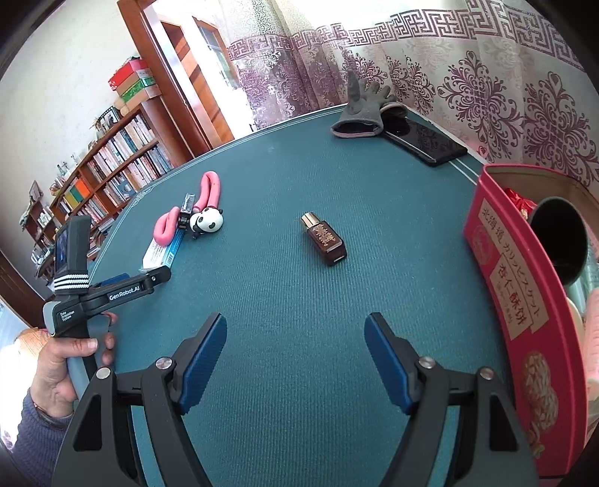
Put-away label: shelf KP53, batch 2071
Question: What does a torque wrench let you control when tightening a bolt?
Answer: How much torque is applied

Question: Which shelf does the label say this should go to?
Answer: Shelf KP53

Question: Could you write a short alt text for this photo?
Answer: A robot gripper reaches over a green tabletop holding a small brown bottle and other household items.

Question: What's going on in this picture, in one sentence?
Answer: A gripper's open jaws face a small bottle on a green table, while a hand at the left holds another gripper device and a red container stands at the right.

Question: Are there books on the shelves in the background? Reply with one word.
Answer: Yes

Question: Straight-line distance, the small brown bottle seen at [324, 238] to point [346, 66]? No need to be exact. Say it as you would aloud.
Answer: Twenty inches

